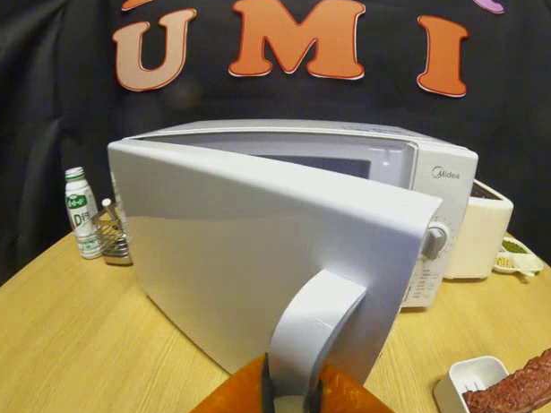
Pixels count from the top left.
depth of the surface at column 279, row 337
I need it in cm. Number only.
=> 10.5
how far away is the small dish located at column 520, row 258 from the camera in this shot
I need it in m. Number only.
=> 0.433
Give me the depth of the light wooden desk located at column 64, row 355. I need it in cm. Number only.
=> 25.2
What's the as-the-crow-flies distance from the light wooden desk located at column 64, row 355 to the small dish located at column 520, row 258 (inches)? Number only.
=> 31.3
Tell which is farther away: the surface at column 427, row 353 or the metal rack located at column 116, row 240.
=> metal rack located at column 116, row 240
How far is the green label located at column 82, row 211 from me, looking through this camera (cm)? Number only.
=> 48.3
